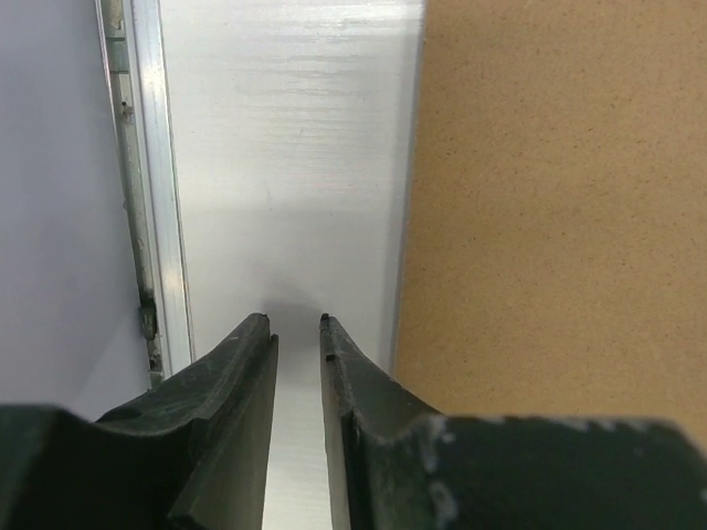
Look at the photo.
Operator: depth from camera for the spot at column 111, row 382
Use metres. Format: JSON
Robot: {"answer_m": 0.186}
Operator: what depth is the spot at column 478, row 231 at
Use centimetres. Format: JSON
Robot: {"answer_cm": 13.6}
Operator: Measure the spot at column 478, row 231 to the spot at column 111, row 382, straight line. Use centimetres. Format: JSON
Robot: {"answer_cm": 15.4}
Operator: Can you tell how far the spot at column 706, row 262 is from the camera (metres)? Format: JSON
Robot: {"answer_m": 0.132}
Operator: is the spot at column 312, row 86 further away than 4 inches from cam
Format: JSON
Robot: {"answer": true}
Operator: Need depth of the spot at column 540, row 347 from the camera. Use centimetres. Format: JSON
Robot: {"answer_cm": 14.5}
